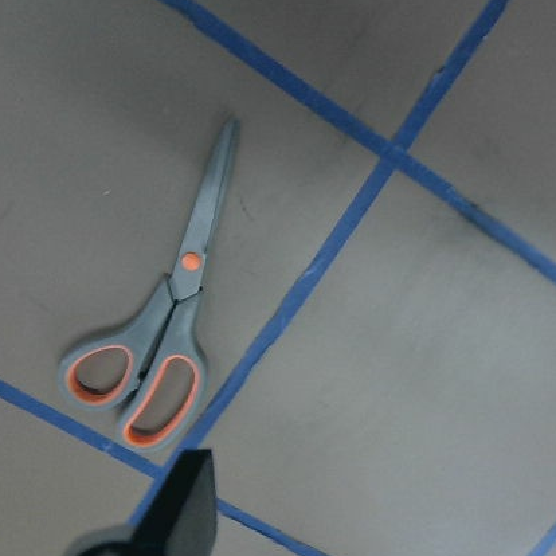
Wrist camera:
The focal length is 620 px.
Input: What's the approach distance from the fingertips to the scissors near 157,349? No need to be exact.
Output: around 0.18 m
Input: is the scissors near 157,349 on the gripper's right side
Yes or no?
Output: no
